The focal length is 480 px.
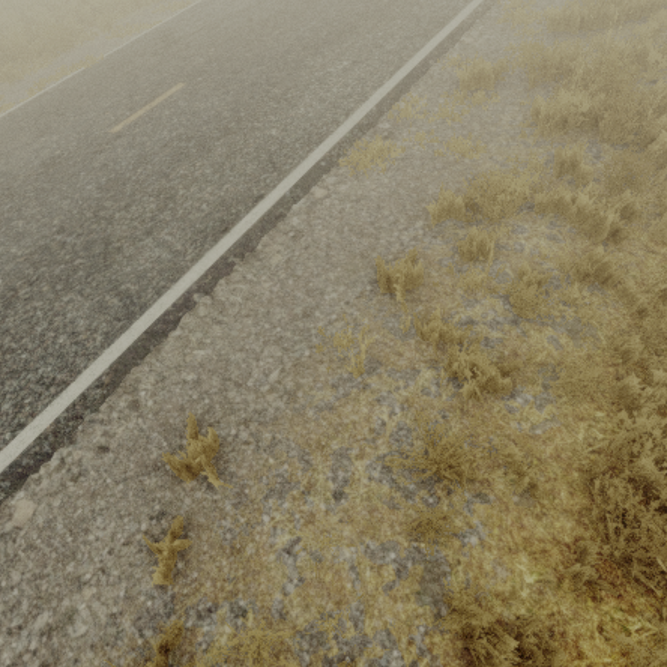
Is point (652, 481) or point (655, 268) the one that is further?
point (655, 268)

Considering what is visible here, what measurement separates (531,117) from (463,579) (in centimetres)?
579

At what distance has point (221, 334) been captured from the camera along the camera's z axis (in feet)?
16.0

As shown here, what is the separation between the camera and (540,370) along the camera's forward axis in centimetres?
435

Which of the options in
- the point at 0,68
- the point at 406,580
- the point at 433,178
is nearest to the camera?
the point at 406,580

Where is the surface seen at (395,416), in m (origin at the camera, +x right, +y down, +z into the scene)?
(0.49, 0.67, 4.16)

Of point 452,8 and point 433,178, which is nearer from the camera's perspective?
point 433,178

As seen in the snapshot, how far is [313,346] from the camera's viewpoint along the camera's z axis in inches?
184

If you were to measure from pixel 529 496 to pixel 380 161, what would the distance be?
4.34 meters

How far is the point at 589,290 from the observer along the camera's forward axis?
4.82m

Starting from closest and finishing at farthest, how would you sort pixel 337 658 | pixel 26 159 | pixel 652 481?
pixel 337 658, pixel 652 481, pixel 26 159

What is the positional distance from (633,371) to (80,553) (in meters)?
4.53

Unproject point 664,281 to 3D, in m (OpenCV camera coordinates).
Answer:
(3.01, -0.52, 4.82)

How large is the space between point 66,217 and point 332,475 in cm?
498

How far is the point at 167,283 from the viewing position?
5.19m

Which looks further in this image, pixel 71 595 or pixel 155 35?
pixel 155 35

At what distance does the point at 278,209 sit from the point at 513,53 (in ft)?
16.3

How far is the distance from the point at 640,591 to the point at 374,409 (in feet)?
6.45

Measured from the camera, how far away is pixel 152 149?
22.5 ft

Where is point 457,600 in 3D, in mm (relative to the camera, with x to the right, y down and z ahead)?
(739, 1636, 3289)

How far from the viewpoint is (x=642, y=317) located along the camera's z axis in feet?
15.3

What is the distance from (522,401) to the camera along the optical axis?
4.19m

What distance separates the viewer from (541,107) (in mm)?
6074
